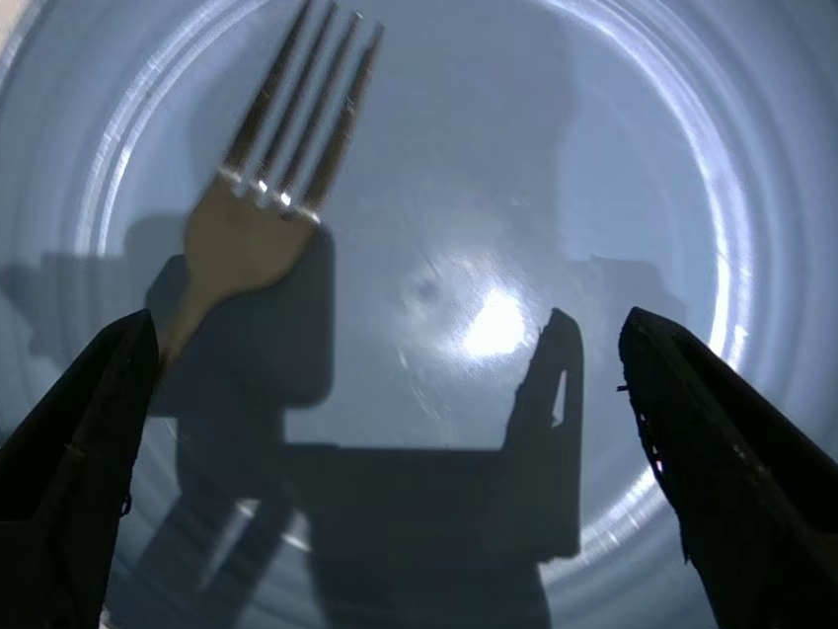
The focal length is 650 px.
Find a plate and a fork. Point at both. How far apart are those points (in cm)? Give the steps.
Plate: pixel (401, 536), depth ≈ 15.6 cm
Fork: pixel (252, 228), depth ≈ 15.3 cm
Offset across the image ≈ 8.2 cm
Depth offset = 15.6 - 15.3 = 0.3 cm
Straight-line distance = sqrt(offset across the image^2 + depth offset^2) = sqrt(8.2^2 + 0.3^2) = 8.2 cm
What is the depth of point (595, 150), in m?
0.149
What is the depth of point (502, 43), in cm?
14.9
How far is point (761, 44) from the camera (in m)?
0.136
